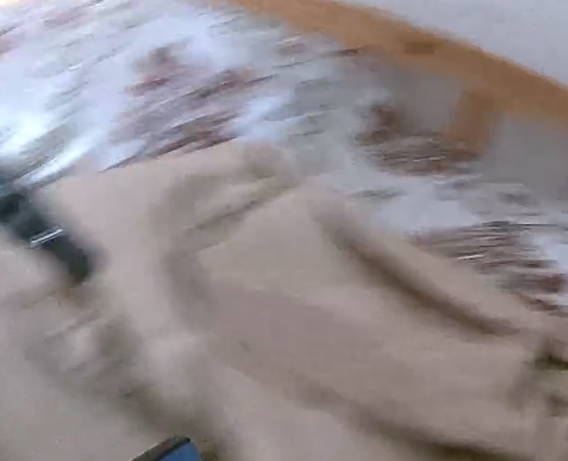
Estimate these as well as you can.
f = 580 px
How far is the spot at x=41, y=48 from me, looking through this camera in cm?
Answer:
57.3
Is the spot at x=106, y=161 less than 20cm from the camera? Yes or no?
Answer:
no
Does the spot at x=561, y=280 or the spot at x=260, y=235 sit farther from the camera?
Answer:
spot at x=561, y=280
